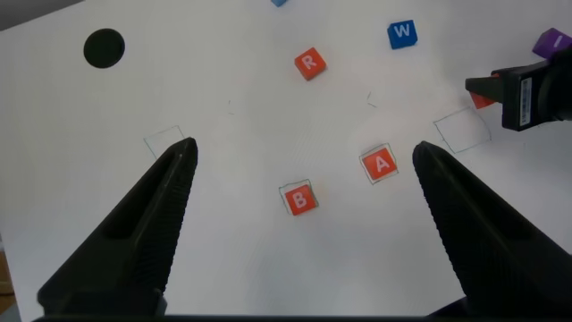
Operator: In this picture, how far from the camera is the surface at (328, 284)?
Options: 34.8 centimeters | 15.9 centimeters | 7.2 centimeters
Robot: 34.8 centimeters
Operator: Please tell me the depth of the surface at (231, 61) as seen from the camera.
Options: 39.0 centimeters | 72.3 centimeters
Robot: 39.0 centimeters
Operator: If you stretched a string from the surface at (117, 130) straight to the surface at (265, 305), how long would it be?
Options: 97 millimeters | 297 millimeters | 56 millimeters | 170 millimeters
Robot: 297 millimeters
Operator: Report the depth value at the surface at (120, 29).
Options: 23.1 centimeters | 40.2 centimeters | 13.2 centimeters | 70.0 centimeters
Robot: 40.2 centimeters
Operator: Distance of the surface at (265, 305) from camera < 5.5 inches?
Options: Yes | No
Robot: No
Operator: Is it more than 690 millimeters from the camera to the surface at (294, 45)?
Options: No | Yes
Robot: No
